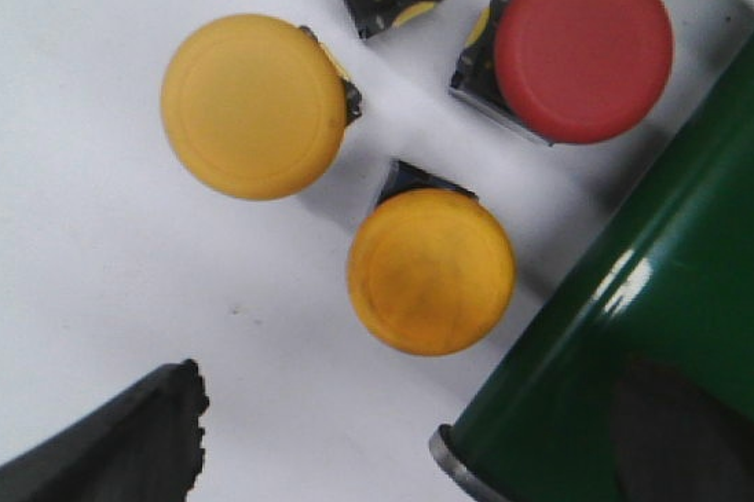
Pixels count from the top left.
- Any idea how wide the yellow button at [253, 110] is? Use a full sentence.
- The width across the yellow button at [253, 110] works out to 3.8 centimetres.
